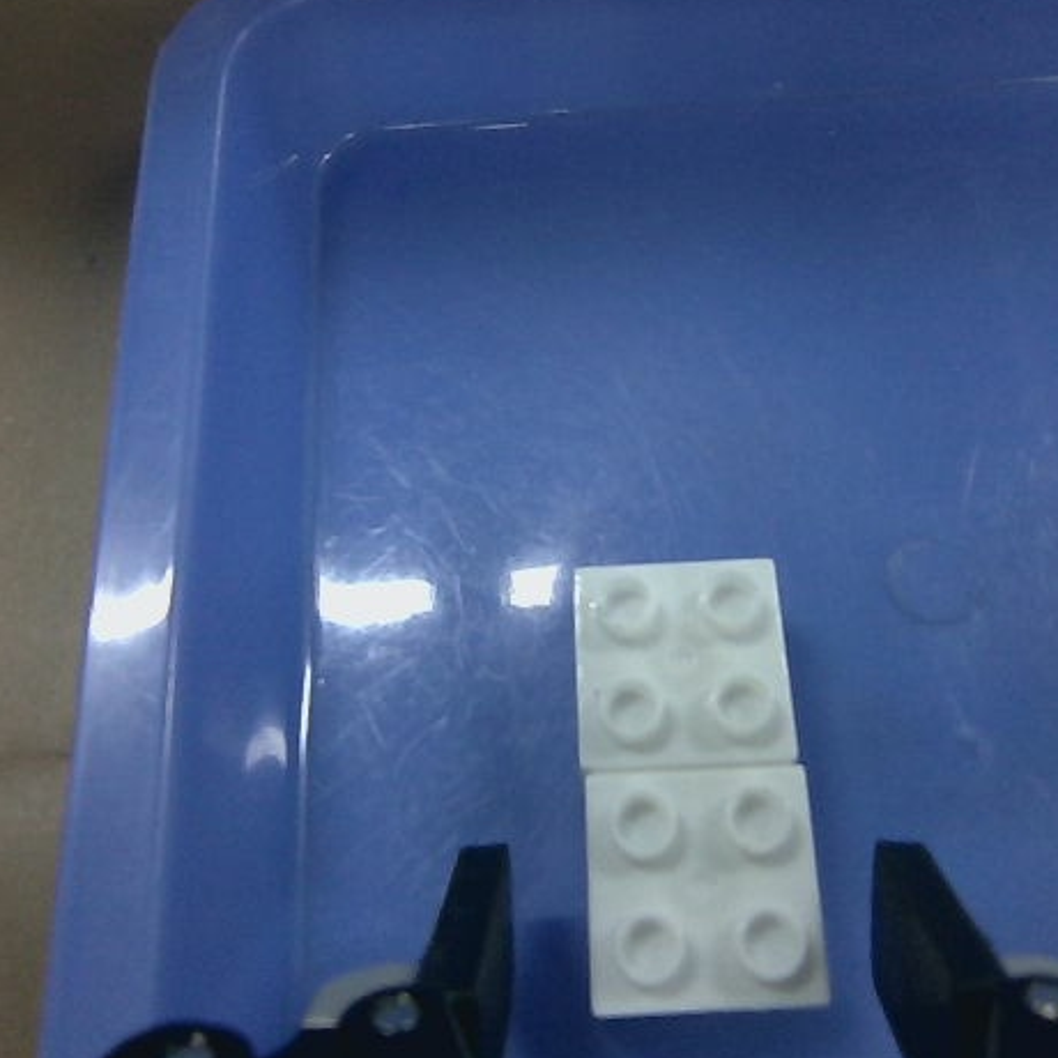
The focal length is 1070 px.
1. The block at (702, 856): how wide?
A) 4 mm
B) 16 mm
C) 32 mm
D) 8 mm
C)
